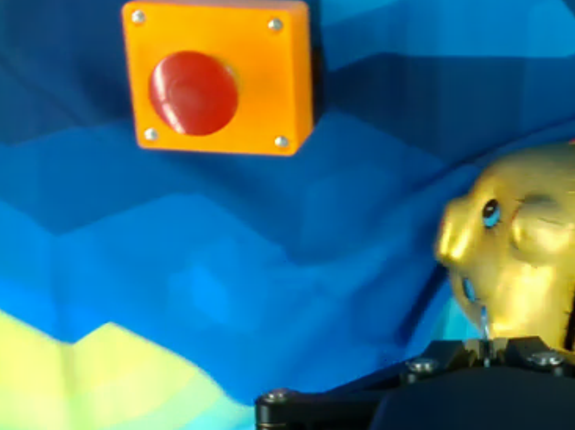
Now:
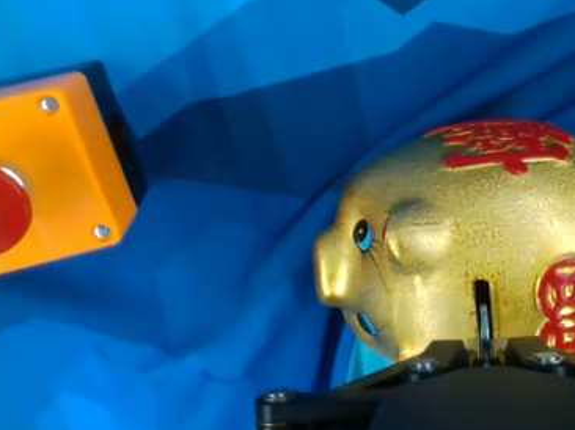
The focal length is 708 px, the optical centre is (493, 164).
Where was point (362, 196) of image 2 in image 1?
[499, 179]
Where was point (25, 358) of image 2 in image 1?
[182, 222]
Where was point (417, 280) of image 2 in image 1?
[526, 267]
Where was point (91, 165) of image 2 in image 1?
[293, 84]
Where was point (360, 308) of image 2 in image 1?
[467, 274]
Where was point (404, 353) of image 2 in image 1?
[495, 326]
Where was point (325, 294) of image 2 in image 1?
[442, 252]
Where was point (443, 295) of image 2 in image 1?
[545, 288]
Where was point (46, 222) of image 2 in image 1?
[243, 120]
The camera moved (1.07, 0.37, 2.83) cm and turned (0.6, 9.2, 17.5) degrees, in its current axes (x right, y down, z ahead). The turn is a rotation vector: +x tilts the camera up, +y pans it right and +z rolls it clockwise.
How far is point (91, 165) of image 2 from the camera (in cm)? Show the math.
Match in image 1: (293, 84)
Lens distortion: small
With the camera's turn undone = (293, 84) rotated by (-0.6, -9.2, -17.5) degrees = (150, 172)
Parallax in x = 150 - 91 = 59 px
Pixels from centre = 150 - 493 = -343 px
Depth = (focal length · move right - pixels from centre · move ahead) / parallax = (708 · 1.07 - (-343) · 2.83) / 59 = (757.56 - (-970.69)) / 59 = 1728.25 / 59 = 29.3 cm
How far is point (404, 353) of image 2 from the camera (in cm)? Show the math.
Match in image 1: (495, 326)
Lens distortion: small
With the camera's turn undone = (495, 326) rotated by (-0.6, -9.2, -17.5) degrees = (433, 344)
Parallax in x = 433 - 404 = 29 px
Pixels from centre = 433 - 493 = -60 px
Depth = (focal length · move right - pixels from centre · move ahead) / parallax = (708 · 1.07 - (-60) · 2.83) / 29 = (757.56 - (-169.8)) / 29 = 927.36 / 29 = 32.0 cm
